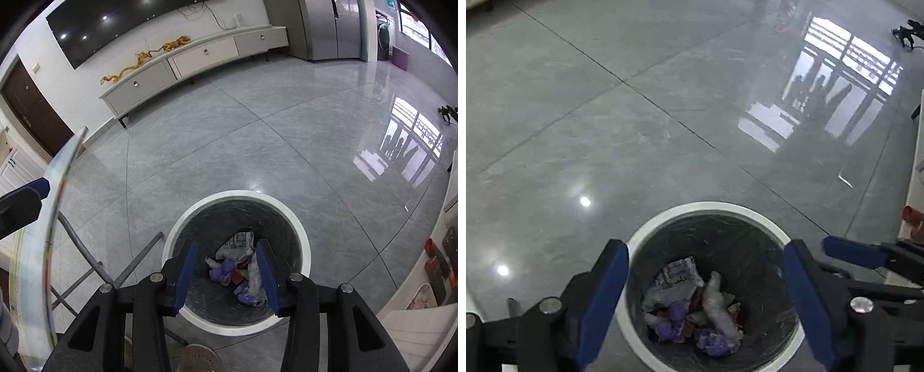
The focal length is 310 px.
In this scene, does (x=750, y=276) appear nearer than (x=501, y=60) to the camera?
Yes

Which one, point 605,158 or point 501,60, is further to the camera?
point 501,60

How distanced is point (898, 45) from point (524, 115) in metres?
2.281

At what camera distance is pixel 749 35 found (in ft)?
4.124

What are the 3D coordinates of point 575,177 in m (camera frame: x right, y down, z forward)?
(-0.296, -0.018, 0.728)

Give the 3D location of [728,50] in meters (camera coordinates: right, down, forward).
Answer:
(0.134, -0.542, 1.150)

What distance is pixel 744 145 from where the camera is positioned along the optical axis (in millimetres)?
876

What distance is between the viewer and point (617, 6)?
123.6 centimetres

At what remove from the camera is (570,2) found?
1215mm

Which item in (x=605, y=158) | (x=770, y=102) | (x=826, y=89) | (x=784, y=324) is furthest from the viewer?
(x=826, y=89)

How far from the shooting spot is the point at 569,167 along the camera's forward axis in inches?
29.14

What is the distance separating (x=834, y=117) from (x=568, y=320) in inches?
44.60

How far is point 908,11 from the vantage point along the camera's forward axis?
2.456m

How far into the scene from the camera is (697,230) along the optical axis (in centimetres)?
45.9

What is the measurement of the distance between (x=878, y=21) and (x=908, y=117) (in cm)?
129.5

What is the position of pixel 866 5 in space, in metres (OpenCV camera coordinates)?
(1.495, -1.556, 2.057)

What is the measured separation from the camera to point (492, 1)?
1120 mm

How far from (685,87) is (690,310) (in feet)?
2.331

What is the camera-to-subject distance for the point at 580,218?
0.675 m

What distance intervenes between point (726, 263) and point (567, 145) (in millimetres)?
528

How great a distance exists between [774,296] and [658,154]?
49.4 cm

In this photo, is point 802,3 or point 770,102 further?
point 802,3

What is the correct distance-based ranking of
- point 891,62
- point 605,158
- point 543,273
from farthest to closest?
point 891,62 → point 605,158 → point 543,273
